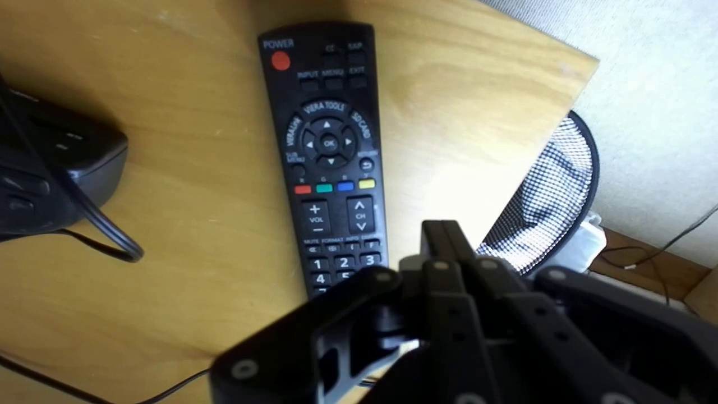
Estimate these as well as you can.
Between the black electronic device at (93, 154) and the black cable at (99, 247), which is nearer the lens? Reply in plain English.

When the black cable at (99, 247) and the black electronic device at (93, 154) are compared by distance to the camera, the closer is the black electronic device.

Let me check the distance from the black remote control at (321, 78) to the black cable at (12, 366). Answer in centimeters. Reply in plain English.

Measured point to point, the black remote control at (321, 78) and the black cable at (12, 366) are 30.1 centimeters apart.

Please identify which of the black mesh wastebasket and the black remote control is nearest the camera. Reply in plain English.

Of the black mesh wastebasket and the black remote control, the lower depth value goes to the black remote control.

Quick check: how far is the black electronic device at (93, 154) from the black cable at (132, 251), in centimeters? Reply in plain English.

Taking depth into account, the black electronic device at (93, 154) and the black cable at (132, 251) are 5.9 centimeters apart.

